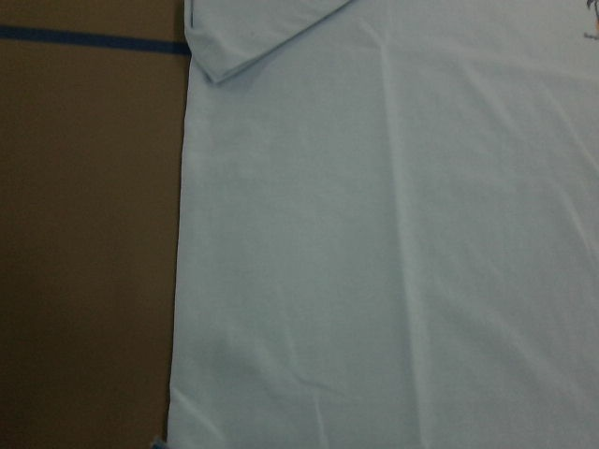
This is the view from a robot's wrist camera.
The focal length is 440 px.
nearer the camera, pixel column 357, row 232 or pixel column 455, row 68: pixel column 357, row 232
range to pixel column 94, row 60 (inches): 10.8
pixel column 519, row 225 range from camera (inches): 12.0
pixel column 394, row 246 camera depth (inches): 11.1
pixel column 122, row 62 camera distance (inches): 11.0
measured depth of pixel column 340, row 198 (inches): 11.1
